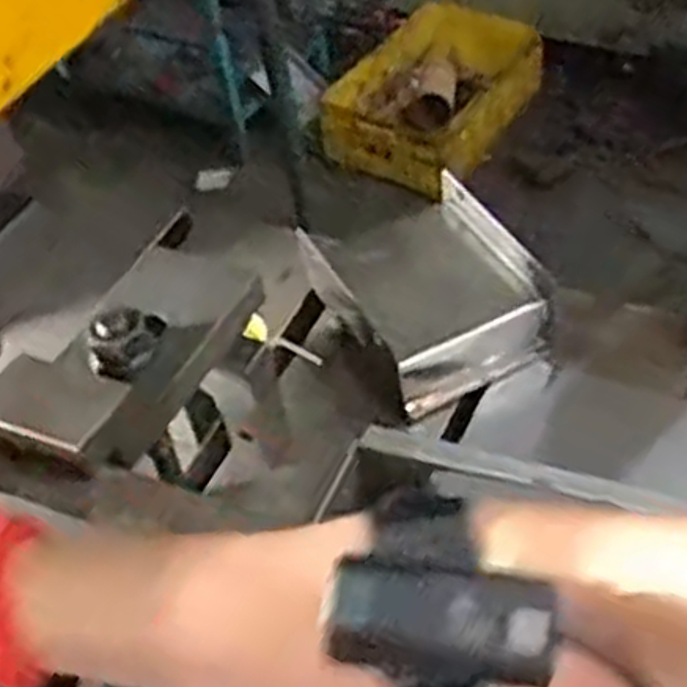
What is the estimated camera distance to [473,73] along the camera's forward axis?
107.75 inches

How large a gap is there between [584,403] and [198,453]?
0.285 meters

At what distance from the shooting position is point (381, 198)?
102.97 inches

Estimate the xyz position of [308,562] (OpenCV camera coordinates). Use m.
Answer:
(-0.011, 0.075, 0.385)

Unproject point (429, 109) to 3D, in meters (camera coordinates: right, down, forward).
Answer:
(0.225, -0.610, 2.837)

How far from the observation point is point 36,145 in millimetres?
1020

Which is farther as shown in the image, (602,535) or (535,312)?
(535,312)

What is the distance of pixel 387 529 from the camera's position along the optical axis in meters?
0.383

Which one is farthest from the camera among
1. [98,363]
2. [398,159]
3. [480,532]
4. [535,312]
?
[398,159]

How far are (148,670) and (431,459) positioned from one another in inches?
12.86

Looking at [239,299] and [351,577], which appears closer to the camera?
[351,577]

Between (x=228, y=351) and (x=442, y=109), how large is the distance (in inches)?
85.25

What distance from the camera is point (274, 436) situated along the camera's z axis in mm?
777

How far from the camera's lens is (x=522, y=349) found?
840 millimetres

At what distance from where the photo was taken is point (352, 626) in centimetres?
32.5

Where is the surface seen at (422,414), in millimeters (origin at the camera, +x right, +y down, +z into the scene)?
(58, 52, 811)

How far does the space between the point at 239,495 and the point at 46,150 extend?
0.416m

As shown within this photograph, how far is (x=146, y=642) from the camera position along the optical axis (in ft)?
1.279

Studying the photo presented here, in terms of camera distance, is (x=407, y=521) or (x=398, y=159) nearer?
(x=407, y=521)

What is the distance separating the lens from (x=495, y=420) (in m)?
0.815

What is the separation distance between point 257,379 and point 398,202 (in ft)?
6.093

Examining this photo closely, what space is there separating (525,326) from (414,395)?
0.324ft

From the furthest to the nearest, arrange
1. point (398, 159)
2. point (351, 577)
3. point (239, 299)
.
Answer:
point (398, 159) > point (239, 299) > point (351, 577)
